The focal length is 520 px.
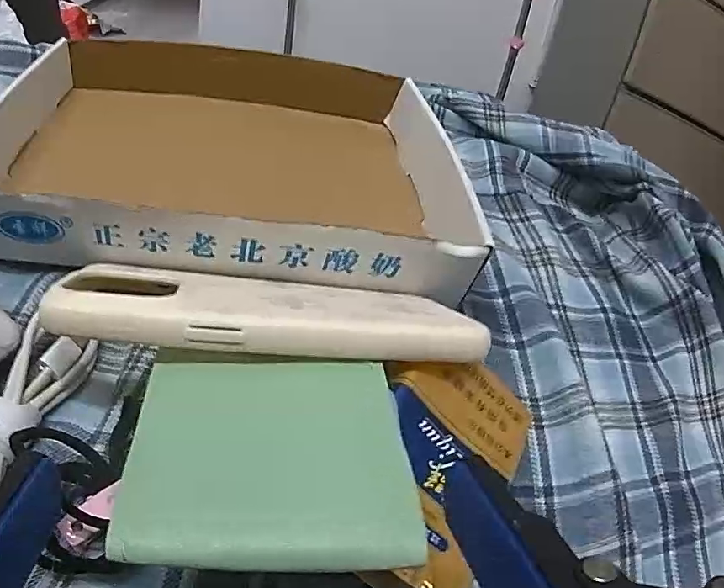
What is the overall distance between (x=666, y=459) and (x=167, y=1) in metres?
3.747

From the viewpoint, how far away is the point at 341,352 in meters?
0.152

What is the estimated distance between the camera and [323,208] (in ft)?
0.882

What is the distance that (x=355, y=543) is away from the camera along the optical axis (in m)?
0.102

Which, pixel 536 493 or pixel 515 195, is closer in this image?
pixel 536 493

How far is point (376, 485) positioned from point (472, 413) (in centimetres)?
6.2

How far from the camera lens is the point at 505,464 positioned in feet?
0.529

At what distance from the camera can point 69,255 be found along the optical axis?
0.187m

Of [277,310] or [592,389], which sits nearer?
[277,310]

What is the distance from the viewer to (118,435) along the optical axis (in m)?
0.151

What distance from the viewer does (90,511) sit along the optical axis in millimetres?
123

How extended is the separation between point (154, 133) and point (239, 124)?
5.5cm

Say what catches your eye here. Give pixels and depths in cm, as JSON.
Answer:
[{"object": "open cardboard tray", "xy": [215, 247], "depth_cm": 19.5}, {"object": "green pouch", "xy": [266, 468], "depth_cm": 11.5}, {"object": "yellow packet", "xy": [469, 426], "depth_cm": 16.3}, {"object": "blue plaid cloth", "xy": [629, 343], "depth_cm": 26.2}, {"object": "cream phone case", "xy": [266, 322], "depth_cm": 14.7}]

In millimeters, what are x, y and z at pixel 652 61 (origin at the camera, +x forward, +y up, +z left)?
(815, 439, -587)

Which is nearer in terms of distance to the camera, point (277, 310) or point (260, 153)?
point (277, 310)

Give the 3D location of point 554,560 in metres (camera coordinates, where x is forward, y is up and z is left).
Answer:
(0.074, -0.043, -0.035)

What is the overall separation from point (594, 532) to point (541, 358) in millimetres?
83

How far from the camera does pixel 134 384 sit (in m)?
0.166
